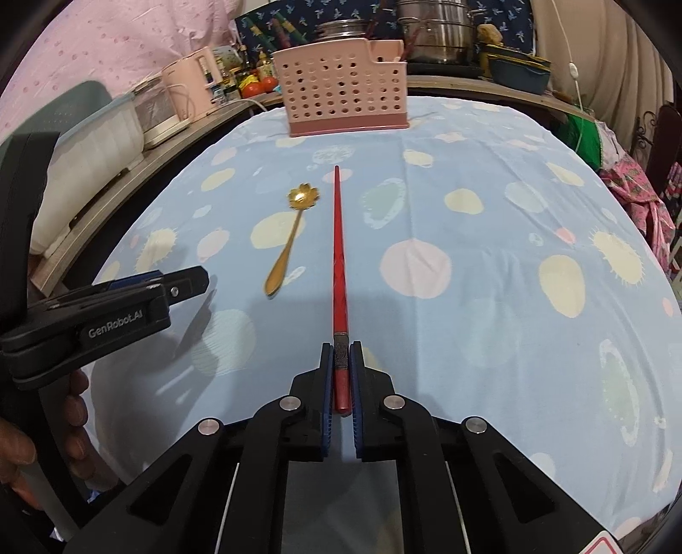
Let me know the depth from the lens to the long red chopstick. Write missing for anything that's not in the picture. Around 17 centimeters
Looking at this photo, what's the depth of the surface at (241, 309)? Around 16 centimeters
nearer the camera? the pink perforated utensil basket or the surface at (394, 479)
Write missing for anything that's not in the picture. The surface at (394, 479)
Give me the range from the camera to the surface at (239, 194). Around 26 centimeters
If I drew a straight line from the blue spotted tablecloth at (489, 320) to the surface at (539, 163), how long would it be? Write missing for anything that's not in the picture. Around 25 centimeters
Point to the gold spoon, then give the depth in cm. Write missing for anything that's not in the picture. (290, 243), 19 centimeters
